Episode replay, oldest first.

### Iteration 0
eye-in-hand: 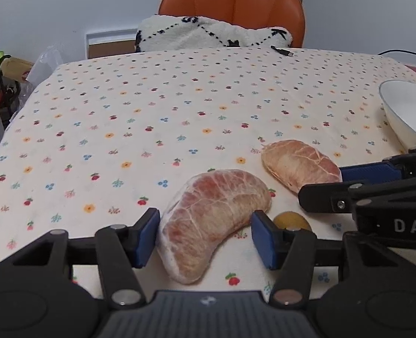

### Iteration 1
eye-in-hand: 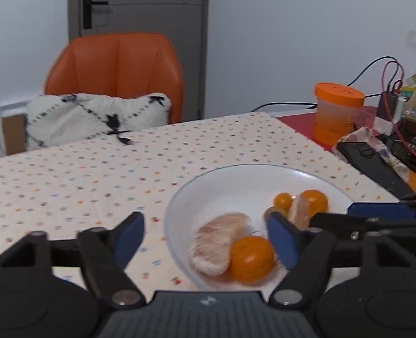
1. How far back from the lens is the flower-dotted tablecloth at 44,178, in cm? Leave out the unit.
35.9
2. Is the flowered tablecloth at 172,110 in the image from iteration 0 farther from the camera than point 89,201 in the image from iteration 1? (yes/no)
No
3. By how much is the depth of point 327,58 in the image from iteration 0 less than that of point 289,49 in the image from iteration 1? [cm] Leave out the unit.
65.6
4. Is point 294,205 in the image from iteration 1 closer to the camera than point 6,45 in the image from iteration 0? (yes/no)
Yes
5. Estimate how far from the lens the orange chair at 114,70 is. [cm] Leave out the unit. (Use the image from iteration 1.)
86.3
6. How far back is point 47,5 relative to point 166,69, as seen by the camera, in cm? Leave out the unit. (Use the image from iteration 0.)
81.7
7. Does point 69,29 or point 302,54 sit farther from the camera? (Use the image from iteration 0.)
point 69,29
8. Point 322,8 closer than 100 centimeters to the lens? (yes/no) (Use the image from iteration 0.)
No
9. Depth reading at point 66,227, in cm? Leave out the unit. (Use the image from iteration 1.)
28.2
